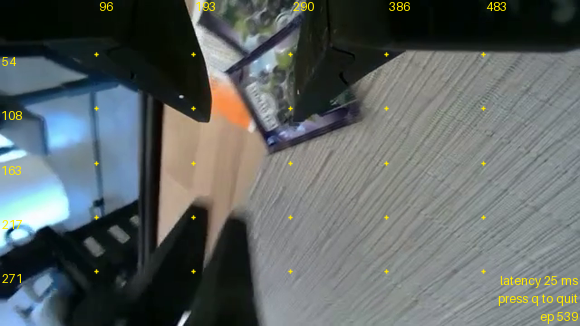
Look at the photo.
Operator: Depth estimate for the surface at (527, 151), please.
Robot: ~12.9 cm
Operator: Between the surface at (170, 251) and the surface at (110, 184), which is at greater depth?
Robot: the surface at (110, 184)
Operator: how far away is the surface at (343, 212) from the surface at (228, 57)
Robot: ~12.6 cm
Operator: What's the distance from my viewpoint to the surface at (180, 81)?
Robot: ~8.2 cm
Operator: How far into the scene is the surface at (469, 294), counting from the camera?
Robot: ~16.4 cm
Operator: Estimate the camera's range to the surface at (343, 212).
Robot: ~19.1 cm
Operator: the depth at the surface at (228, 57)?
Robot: ~19.1 cm
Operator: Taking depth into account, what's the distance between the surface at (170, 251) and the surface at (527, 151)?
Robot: ~18.0 cm
